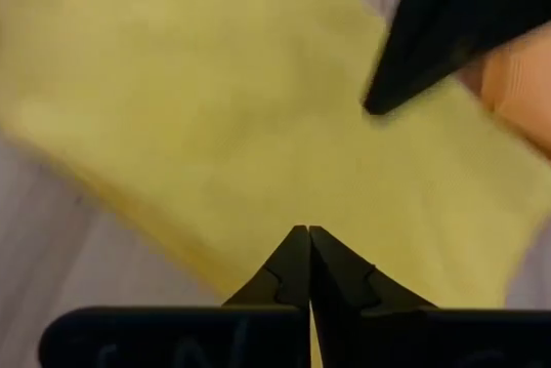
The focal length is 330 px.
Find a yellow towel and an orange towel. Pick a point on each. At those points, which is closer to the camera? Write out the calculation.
Yellow towel: pixel (184, 97), depth ≈ 15.4 cm
Orange towel: pixel (544, 80), depth ≈ 21.1 cm
Comparison: 15.4 < 21.1
Answer: yellow towel
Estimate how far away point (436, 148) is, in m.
0.19
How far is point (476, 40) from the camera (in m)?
0.11
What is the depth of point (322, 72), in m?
0.18
